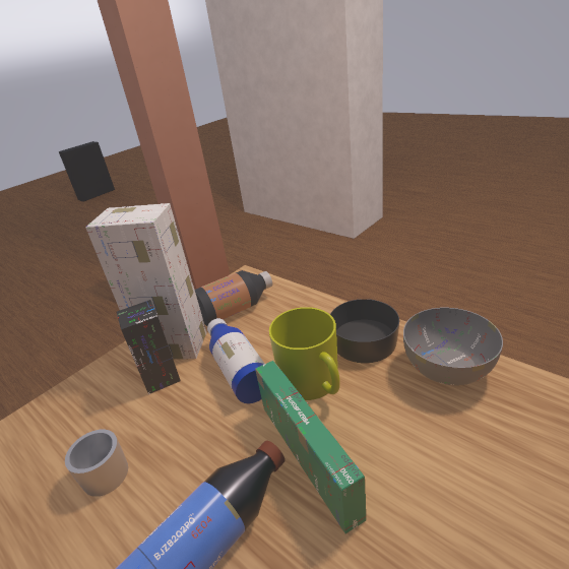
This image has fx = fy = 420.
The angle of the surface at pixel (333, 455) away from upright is 90°.
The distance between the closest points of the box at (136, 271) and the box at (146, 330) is 8 mm.
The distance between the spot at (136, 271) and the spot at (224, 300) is 161 mm.
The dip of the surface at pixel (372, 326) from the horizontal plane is 1°.
